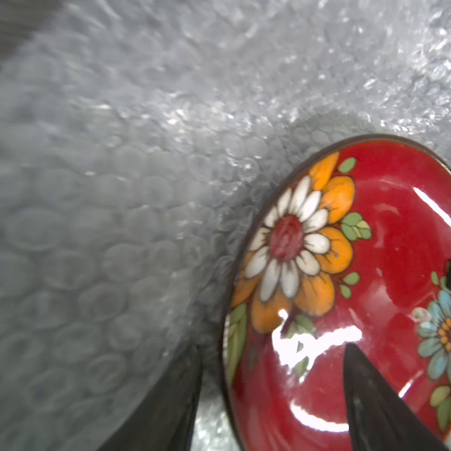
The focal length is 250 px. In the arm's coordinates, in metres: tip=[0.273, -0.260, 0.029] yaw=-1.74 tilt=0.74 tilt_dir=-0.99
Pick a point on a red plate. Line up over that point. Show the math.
Red plate: at (366, 223)
Spot straight below the gripper: (259, 359)
Offset right in the image ~ 0.065 m
Offset up in the image ~ 0.049 m
Image right, in the arm's axes = (cos(yaw), sin(yaw)) = (cos(-1.74), sin(-1.74)) = (-0.168, -0.986)
Image up, in the arm's axes = (-sin(yaw), cos(yaw)) = (0.986, -0.168)
Move = offset right * image right + offset up * image up = 0.065 * (-0.168, -0.986) + 0.049 * (0.986, -0.168) = (0.037, -0.072) m
Goal = tip + move = (0.273, -0.260) + (0.037, -0.072) = (0.310, -0.332) m
Distance to move = sqrt(0.037**2 + (-0.072)**2) = 0.081 m
Lined up to begin with (within 0.02 m)? 0.081 >= 0.02, so no
